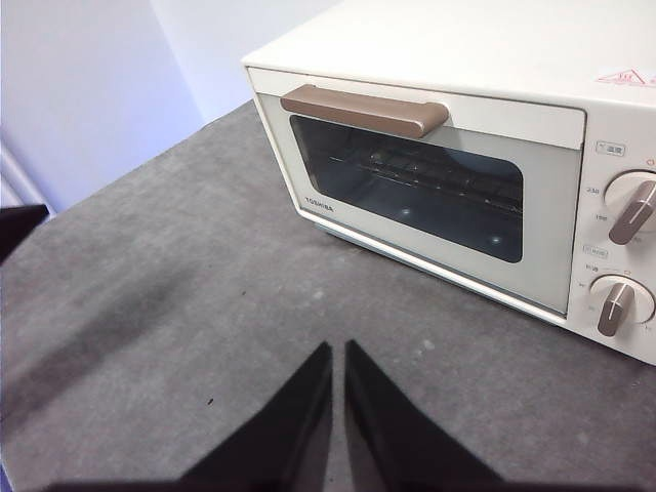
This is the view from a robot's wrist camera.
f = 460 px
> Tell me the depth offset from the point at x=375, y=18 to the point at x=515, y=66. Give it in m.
about -0.128 metres
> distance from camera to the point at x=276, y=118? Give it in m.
about 0.418 metres
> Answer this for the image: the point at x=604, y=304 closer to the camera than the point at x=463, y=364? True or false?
true
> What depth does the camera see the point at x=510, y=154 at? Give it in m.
about 0.274 metres
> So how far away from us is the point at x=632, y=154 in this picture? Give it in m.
about 0.222 metres
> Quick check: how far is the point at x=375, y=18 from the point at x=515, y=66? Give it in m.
about 0.171 metres
